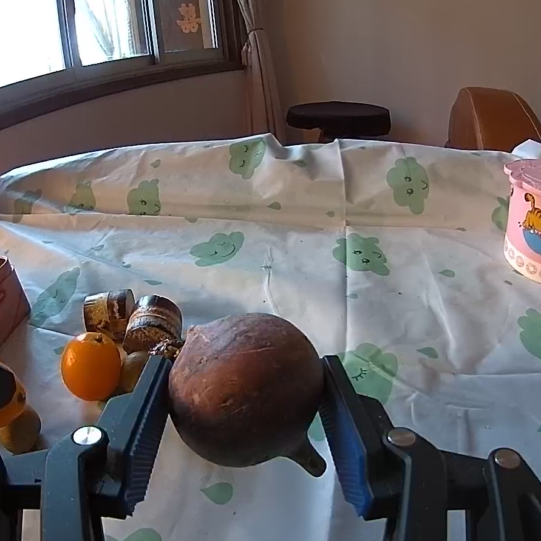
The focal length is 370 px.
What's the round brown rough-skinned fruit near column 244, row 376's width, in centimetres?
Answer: Roughly 4.2 centimetres.
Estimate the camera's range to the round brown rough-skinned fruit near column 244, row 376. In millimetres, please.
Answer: Roughly 90 millimetres.
